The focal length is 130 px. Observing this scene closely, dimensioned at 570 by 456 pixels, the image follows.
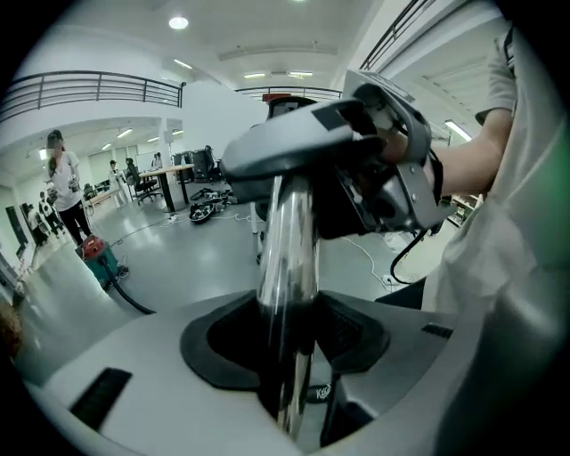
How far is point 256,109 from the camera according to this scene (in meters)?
3.381

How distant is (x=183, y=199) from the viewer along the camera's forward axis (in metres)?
2.575

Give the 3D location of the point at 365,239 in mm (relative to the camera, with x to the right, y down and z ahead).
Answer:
(1122, 195, 1715)

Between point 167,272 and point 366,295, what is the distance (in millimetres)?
1808

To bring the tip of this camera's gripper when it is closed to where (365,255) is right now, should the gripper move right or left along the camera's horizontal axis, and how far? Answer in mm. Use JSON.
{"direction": "right", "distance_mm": 927}

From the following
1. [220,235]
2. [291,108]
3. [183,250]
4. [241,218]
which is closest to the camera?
[291,108]

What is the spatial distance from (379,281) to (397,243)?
113.6cm

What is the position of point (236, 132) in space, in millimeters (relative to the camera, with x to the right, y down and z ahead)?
(-1602, -3052, 3743)

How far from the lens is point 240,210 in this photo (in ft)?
7.264

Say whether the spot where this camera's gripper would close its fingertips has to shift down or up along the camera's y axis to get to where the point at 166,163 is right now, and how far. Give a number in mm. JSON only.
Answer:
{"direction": "up", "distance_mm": 2241}

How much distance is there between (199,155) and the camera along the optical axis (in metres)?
3.544

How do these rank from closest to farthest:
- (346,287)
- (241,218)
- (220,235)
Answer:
(346,287)
(220,235)
(241,218)

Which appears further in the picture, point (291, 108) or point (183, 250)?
point (183, 250)

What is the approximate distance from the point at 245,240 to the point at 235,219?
574 millimetres

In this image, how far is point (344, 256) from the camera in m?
1.382

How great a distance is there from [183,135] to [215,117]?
151.4cm

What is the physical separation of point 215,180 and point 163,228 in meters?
2.964

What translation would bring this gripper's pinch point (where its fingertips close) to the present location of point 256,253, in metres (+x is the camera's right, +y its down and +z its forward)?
(-0.303, 0.238, 1.248)

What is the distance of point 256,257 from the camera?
1.284m

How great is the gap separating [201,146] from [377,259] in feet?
19.126

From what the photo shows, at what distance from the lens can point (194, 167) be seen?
375.5cm

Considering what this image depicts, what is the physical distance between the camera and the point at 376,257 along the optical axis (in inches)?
54.30

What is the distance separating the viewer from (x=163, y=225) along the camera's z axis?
1.634 meters

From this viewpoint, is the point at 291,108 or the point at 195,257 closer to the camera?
the point at 291,108

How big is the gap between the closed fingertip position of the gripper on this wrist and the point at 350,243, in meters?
1.711

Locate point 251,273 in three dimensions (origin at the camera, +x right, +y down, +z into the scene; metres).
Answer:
(-0.298, 0.429, 1.125)

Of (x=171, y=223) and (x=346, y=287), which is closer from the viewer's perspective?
(x=346, y=287)
